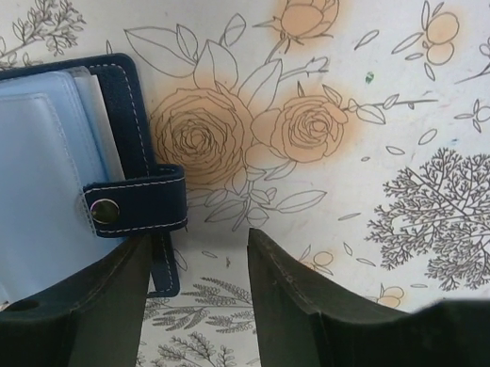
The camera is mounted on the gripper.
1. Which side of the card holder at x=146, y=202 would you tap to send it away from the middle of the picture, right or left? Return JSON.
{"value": "right"}
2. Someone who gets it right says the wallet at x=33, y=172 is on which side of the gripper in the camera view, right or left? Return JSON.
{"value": "left"}
